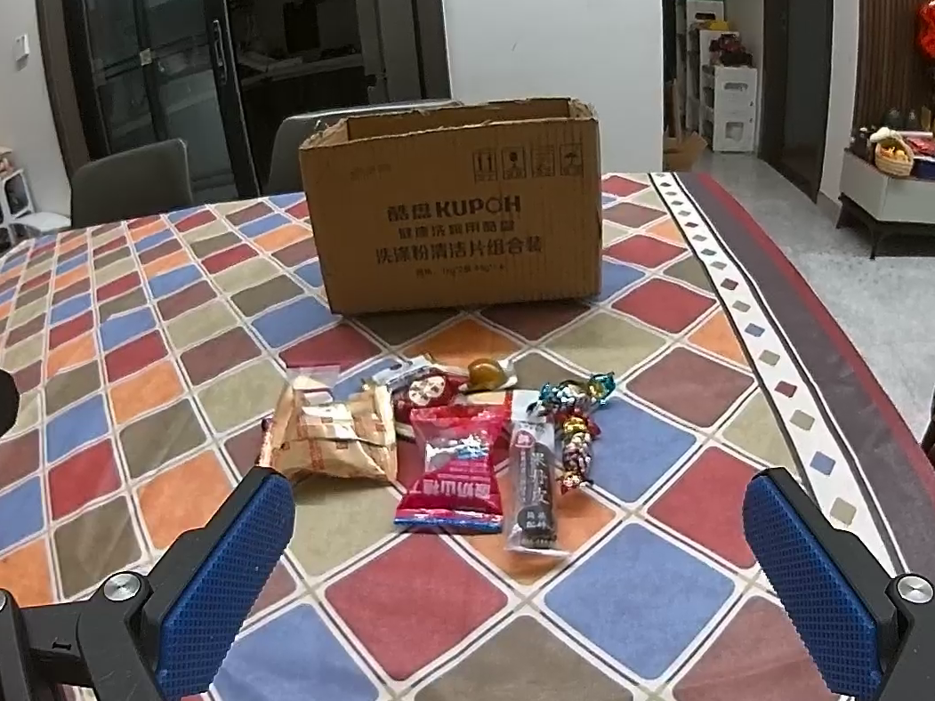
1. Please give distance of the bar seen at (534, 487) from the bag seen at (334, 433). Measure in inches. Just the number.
4.6
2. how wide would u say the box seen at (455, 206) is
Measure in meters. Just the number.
0.226
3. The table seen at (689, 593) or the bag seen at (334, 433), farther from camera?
bag
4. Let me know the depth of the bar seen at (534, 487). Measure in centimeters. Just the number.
26.9
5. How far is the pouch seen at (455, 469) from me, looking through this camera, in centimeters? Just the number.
27.8
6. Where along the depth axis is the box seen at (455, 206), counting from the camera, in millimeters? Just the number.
405
